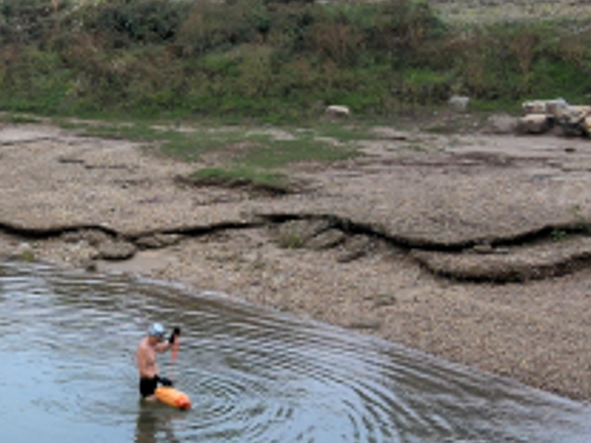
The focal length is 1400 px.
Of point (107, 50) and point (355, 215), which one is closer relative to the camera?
point (355, 215)

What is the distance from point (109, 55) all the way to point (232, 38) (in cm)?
265

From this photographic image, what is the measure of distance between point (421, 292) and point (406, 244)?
1266mm

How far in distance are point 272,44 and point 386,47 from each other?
7.75 ft

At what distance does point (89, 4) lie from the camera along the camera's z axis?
3255 cm

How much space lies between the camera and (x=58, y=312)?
1502cm

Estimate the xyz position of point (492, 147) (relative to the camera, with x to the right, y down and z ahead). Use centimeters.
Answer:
(305, -117, 2293)

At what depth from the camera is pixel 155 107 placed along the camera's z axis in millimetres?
27555

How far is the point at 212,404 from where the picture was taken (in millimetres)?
12219

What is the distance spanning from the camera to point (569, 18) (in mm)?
30574

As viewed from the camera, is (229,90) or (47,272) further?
(229,90)

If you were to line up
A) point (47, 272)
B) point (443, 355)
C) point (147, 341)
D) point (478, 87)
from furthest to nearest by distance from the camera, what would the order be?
1. point (478, 87)
2. point (47, 272)
3. point (443, 355)
4. point (147, 341)

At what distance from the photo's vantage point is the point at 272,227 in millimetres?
18177

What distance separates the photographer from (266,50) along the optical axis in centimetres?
2894

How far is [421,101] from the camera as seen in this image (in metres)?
26.7

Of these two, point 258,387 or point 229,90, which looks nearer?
point 258,387

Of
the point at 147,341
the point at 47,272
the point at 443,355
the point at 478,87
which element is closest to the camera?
the point at 147,341

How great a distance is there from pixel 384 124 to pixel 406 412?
13.6m

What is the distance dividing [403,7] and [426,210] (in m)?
12.8

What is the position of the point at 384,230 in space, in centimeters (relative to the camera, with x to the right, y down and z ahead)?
(104, 10, 1734)

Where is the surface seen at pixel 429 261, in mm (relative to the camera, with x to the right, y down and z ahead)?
(1498, 457, 16454)

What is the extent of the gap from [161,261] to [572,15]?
1604 centimetres

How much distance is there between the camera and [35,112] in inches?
1090
